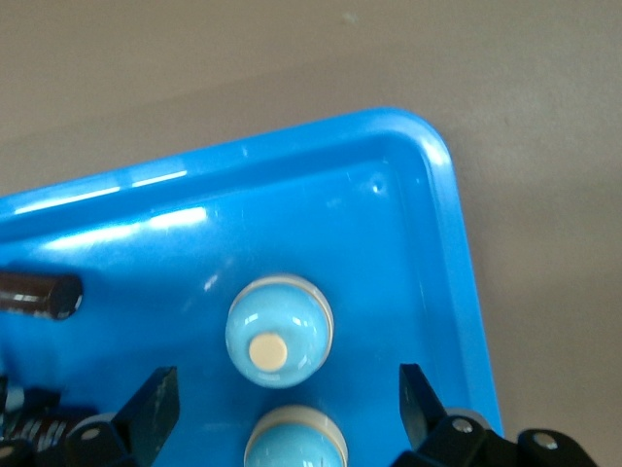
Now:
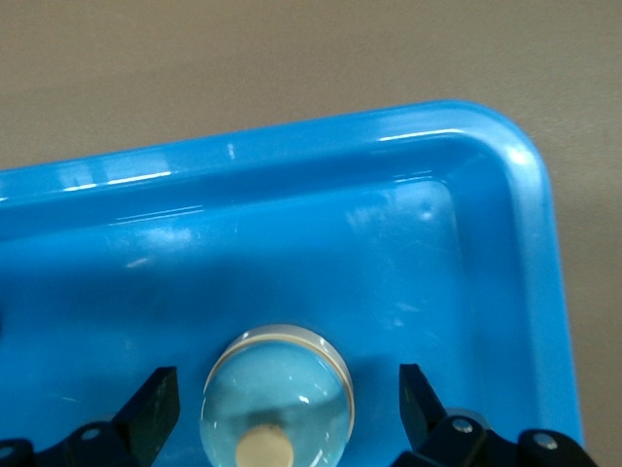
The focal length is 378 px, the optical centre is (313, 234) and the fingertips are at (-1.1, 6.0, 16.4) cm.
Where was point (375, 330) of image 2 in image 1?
[347, 281]
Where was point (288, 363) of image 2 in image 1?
[285, 297]
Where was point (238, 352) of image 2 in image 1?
[249, 292]
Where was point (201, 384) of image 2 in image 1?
[225, 319]
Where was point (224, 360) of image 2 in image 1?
[240, 298]
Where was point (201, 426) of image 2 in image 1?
[226, 341]
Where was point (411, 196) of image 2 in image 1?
[367, 177]
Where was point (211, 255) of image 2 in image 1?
[226, 228]
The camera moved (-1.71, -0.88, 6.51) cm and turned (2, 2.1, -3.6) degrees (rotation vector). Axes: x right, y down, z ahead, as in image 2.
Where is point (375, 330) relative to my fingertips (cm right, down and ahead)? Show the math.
Same point in image 1: (347, 281)
Lens distortion: small
With the camera's turn undone = (347, 281) rotated by (-2, -2.1, 3.6) degrees = (330, 296)
Shift in x = 330 − 375 = -45 px
Pixels from centre = 330 − 313 = 17 px
Depth = (focal length × move right − pixels from centre × move ahead) / shift = (378 × (-1.71) − 17 × 6.51) / (-45) = (-646.38 − 110.67) / (-45) = -757.05 / (-45) = 16.8 cm
Right of the camera = (x − centre x) × depth / focal length = (375 − 313) × 16.8 / 378 = 2.8 cm
Down from the camera = (y − centre y) × depth / focal length = (330 − 234) × 16.8 / 378 = 4.3 cm
From the fingertips = (right, down, depth) − fingertips = (2.8, 4.3, 16.8) − (-1.1, 6.0, 16.4) = (3.9, -1.7, 0.4) cm
Would closing now pinch that exact spot? maybe
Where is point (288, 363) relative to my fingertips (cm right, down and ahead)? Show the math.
Same point in image 1: (285, 297)
Lens distortion: small
With the camera's turn undone = (285, 297) rotated by (-2, -2.1, 3.6) degrees = (266, 309)
Shift in y = 309 − 363 = -54 px
Pixels from centre = 309 − 234 = 75 px
Depth = (focal length × move down − pixels from centre × move ahead) / shift = (378 × (-0.88) − 75 × 6.51) / (-54) = (-332.64 − 488.25) / (-54) = -820.89 / (-54) = 15.2 cm
Right of the camera = (x − centre x) × depth / focal length = (288 − 313) × 15.2 / 378 = -1.0 cm
Down from the camera = (y − centre y) × depth / focal length = (363 − 234) × 15.2 / 378 = 5.2 cm
From the fingertips = (right, down, depth) − fingertips = (-1.0, 5.2, 15.2) − (-1.1, 6.0, 16.4) = (0.1, -0.8, -1.2) cm
Would closing now pinch that exact spot? yes
